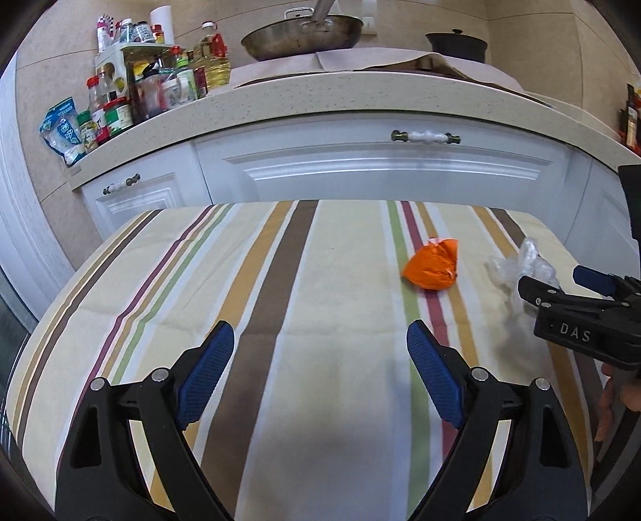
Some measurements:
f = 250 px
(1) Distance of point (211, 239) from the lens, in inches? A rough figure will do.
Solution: Around 12 in
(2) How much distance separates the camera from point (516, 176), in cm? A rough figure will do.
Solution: Around 37 cm
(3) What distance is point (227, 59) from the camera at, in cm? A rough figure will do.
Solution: Around 49 cm
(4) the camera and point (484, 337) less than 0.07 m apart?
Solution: No
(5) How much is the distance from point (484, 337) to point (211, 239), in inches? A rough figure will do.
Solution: Around 12 in
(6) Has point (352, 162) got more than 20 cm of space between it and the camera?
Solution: Yes
